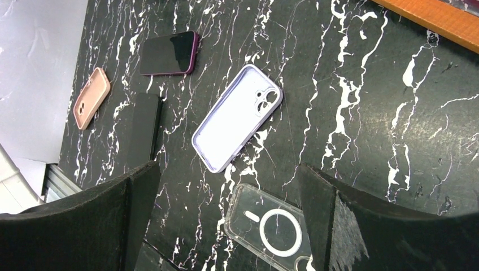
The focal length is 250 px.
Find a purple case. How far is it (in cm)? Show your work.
Location: (237, 116)
Edge pixels: (201, 158), (268, 77)
Span in the image = sqrt((268 - 201)^2 + (158 - 77)^2) = 105 px
Actual span ≈ 15.3 cm
Distance from the camera = focal length * actual span / span in the image = 250 * 15.3 / 105 = 36.4 cm
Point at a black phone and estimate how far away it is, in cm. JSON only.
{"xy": [143, 132], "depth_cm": 45.8}
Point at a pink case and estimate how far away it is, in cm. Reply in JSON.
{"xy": [91, 96], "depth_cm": 58.5}
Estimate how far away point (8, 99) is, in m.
0.601
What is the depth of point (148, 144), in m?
0.449
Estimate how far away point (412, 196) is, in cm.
22.8
